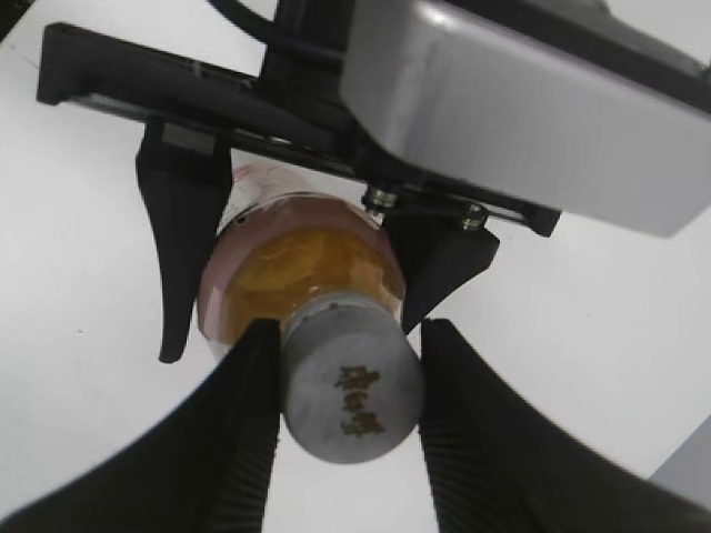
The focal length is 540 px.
Query: Please work out how wide the grey-marked cap is.
a. 2.1 inches b. 1.0 inches c. 0.5 inches d. 0.3 inches
Result: b
Query: From the bottle at (302, 260), how far is the grey-marked cap at (351, 372)?
a. 1.7 inches b. 3.3 inches
Result: a
Query: depth from camera for the grey-marked cap
a. 3.9 inches b. 6.2 inches
Result: a
